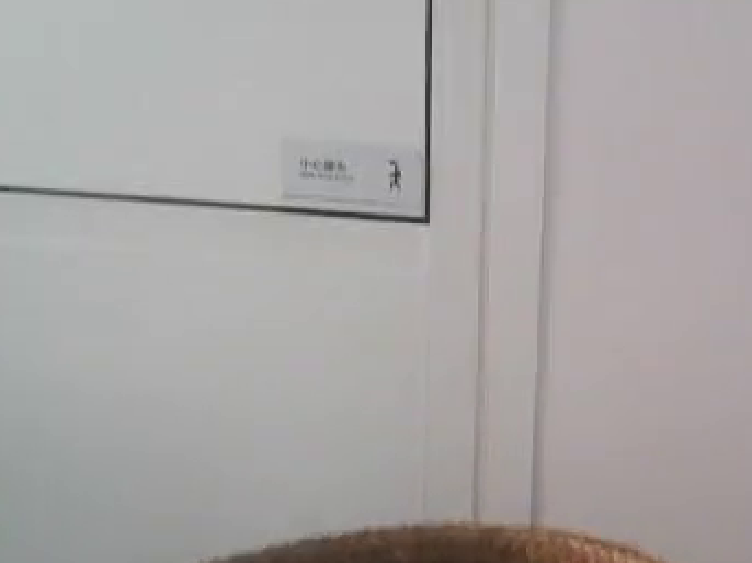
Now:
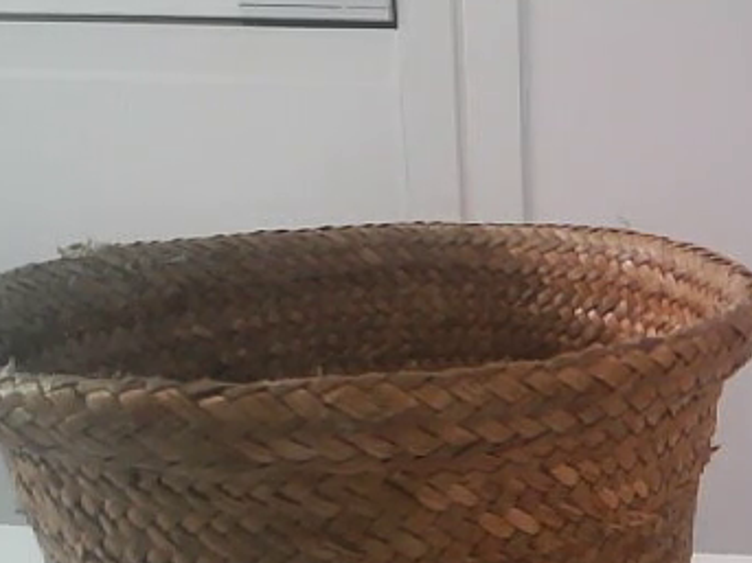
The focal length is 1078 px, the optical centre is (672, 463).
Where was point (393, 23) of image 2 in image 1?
[425, 218]
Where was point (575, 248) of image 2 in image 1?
[586, 560]
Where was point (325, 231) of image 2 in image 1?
[362, 532]
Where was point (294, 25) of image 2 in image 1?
[332, 217]
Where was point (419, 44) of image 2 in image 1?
[447, 239]
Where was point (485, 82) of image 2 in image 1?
[507, 276]
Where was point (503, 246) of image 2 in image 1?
[521, 551]
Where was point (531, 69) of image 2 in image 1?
[551, 267]
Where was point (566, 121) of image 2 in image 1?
[581, 315]
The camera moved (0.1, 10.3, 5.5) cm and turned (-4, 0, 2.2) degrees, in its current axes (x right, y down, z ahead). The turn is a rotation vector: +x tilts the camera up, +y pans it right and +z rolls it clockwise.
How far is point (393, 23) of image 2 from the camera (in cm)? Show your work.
In image 1: (425, 218)
Lens distortion: small
With the camera's turn undone = (425, 218) rotated by (4, 0, -2.2) degrees = (410, 147)
Shift in y = 147 − 23 = 124 px
Pixels from centre = 147 − 463 = -316 px
Depth = (focal length × move down − pixels from centre × move ahead) / shift = (1078 × 10.3 − (-316) × 5.5) / 124 = (11103.4 − (-1738)) / 124 = 12841.4 / 124 = 103.6 cm
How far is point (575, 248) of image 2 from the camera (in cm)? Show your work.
In image 1: (586, 560)
Lens distortion: small
With the camera's turn undone = (586, 560) rotated by (4, 0, -2.2) degrees = (589, 488)
Shift in y = 488 − 248 = 240 px
Pixels from centre = 488 − 463 = 25 px
Depth = (focal length × move down − pixels from centre × move ahead) / shift = (1078 × 10.3 − 25 × 5.5) / 240 = (11103.4 − 137.5) / 240 = 10965.9 / 240 = 45.7 cm
